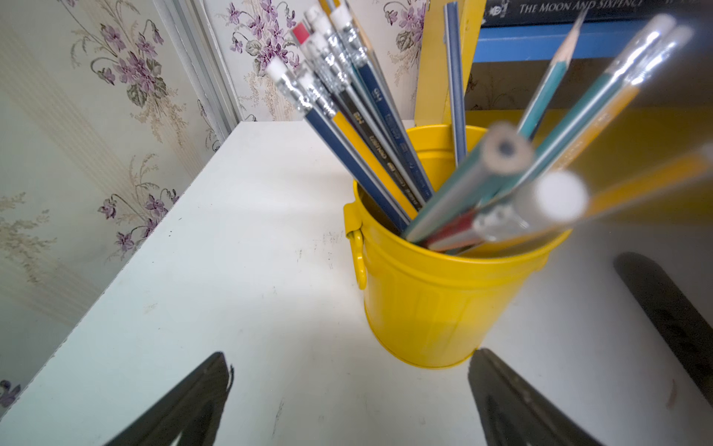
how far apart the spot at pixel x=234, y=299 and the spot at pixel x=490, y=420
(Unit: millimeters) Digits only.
194
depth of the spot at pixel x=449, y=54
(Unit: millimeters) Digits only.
131
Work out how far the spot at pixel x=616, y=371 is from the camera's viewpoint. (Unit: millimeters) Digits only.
157
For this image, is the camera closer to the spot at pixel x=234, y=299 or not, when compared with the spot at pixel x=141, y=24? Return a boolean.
true
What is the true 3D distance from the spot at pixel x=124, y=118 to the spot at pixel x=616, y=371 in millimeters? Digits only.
506
